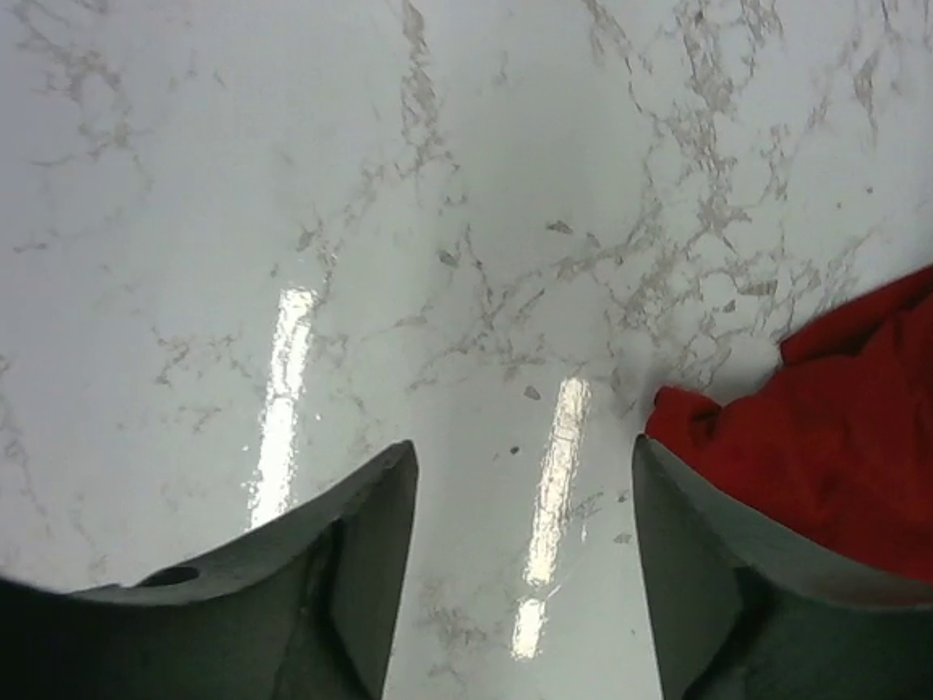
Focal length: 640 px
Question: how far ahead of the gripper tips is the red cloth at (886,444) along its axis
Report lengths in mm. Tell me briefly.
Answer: Estimated 116mm.

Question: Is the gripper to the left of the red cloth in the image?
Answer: yep

